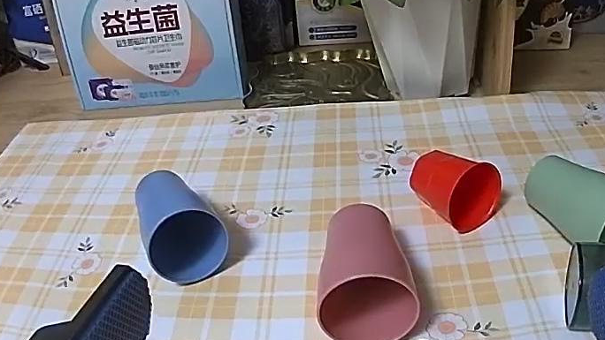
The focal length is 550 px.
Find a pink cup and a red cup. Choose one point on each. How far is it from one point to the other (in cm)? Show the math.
Pink cup: at (367, 298), depth ≈ 40.2 cm
Red cup: at (460, 191), depth ≈ 50.4 cm
Gap in the image plane ≈ 11.1 cm
Depth gap = 50.4 - 40.2 = 10.2 cm
Total distance = sqrt(gap in the image plane^2 + depth gap^2) = sqrt(11.1^2 + 10.2^2) = 15.1 cm
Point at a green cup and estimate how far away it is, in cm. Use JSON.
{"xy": [588, 207], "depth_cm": 41.5}
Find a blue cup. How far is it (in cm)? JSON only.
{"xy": [185, 238], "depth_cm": 45.9}
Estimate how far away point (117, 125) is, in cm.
67.8
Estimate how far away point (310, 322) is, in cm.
39.5
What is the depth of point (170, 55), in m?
0.75
